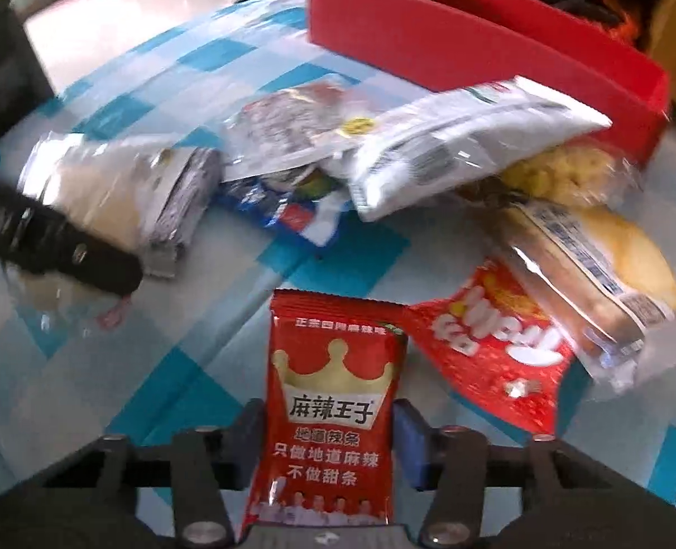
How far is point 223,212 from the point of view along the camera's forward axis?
22.2cm

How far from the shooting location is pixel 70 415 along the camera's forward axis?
16.1 cm

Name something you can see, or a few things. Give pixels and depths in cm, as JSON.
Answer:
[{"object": "red box", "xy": [485, 53], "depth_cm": 23.7}, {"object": "small red spicy snack packet", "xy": [330, 410], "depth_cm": 13.1}]

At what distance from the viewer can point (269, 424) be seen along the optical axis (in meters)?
0.13

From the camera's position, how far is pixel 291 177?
0.683 ft

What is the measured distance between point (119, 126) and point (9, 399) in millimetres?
211

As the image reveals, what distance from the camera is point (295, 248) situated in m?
0.21

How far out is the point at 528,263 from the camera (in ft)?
0.55

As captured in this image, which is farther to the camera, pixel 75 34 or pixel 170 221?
pixel 75 34

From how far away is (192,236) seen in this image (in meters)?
0.21

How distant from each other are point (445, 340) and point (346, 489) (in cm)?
7.4

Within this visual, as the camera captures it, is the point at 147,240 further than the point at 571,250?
Yes

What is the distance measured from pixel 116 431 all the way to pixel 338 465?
0.345 ft

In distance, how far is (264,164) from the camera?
8.00 inches

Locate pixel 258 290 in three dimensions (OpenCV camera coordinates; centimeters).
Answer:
(-3.7, 0.7, 19.5)

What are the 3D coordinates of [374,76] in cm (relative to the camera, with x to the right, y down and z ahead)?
(2.9, -15.6, 30.1)

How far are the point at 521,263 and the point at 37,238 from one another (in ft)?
0.59

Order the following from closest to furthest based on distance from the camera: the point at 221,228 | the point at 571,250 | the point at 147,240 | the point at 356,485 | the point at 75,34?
the point at 356,485
the point at 571,250
the point at 147,240
the point at 221,228
the point at 75,34
